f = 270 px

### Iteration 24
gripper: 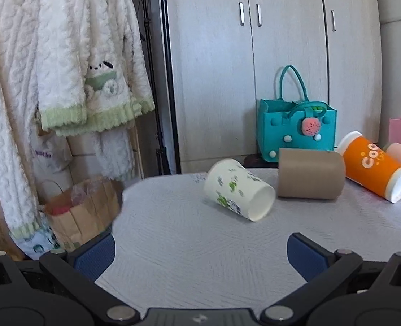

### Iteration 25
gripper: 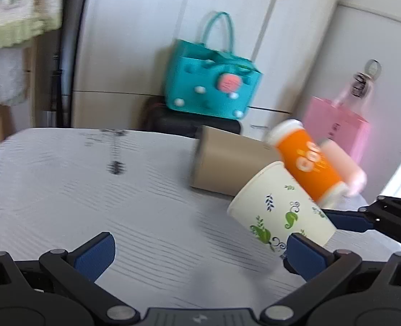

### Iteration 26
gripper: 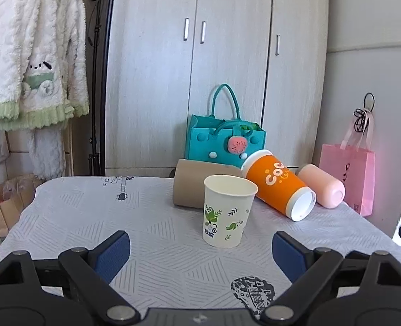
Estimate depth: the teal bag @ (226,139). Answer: About 0.967 meters
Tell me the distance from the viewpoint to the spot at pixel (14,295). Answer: About 0.055 meters
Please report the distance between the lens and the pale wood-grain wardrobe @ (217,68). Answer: About 1.086 meters
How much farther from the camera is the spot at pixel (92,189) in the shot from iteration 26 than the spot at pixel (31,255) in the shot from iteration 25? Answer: 0.261 meters
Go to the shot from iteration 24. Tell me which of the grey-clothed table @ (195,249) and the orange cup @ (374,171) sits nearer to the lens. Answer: The grey-clothed table
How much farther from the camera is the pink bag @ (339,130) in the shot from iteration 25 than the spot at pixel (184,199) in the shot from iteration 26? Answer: 0.547 meters
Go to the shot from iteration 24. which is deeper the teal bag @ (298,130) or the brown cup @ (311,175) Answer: The teal bag
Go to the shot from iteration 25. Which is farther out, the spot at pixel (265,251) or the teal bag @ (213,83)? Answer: The teal bag @ (213,83)
